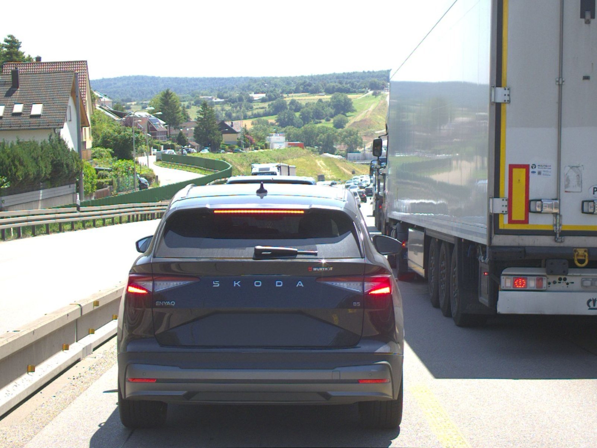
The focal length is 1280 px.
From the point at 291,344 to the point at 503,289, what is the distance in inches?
210

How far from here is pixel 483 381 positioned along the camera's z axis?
1068 cm

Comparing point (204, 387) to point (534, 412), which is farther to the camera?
point (534, 412)

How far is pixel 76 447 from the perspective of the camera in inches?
310

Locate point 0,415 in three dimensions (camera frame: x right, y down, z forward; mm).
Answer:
(-1965, 1252, 8445)

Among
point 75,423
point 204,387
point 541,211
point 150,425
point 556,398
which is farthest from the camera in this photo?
point 541,211

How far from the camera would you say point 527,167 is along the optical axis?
1170 cm

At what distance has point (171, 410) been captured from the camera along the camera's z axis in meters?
7.36

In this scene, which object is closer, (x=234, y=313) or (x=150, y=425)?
(x=234, y=313)

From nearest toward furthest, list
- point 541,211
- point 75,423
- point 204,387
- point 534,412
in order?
point 204,387 → point 75,423 → point 534,412 → point 541,211

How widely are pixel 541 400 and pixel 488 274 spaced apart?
15.2ft

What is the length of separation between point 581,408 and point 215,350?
10.7ft

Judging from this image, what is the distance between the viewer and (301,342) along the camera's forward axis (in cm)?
734

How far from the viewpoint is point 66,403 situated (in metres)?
9.51

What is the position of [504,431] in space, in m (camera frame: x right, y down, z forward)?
(1.35, 1.35, 8.39)

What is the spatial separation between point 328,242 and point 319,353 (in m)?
0.63

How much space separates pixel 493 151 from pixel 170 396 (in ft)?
20.6

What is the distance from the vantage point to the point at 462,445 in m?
7.95

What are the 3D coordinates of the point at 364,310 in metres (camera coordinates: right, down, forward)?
(0.38, 0.49, 7.31)

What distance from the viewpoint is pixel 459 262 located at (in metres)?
16.4

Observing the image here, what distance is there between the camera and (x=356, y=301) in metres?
7.31

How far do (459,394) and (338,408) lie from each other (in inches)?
115

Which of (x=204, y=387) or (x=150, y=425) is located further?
(x=150, y=425)
